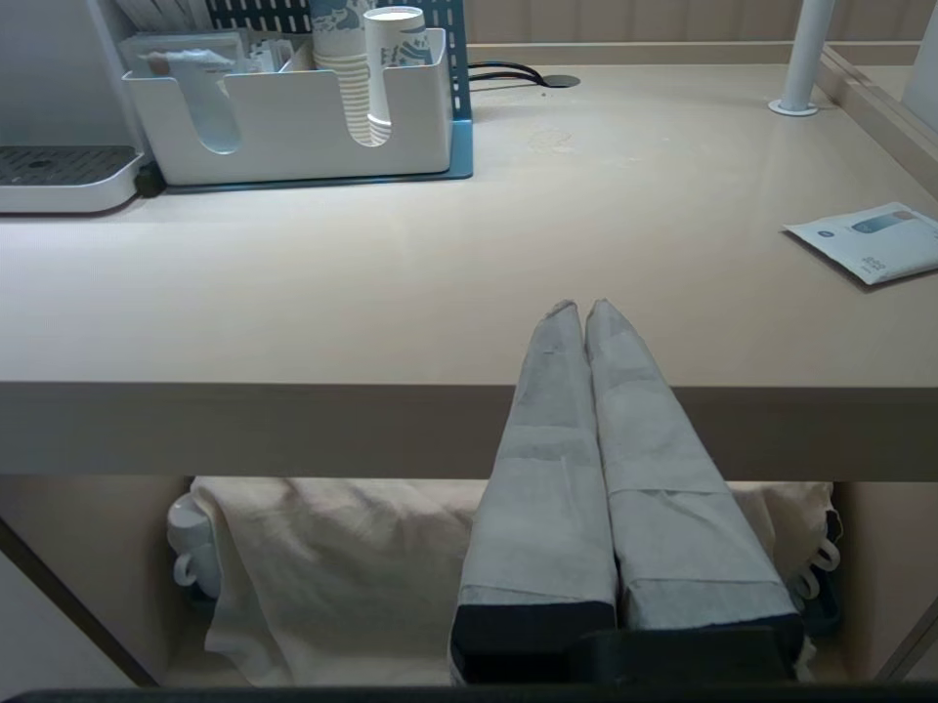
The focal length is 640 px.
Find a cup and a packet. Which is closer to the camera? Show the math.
Cup: at (399, 47), depth ≈ 55.9 cm
Packet: at (885, 240), depth ≈ 50.8 cm
Compare the depths: 50.8 < 55.9
Closer: packet
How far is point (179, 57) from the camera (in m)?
0.554
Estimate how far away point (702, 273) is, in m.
0.488
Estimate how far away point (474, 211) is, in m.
0.573
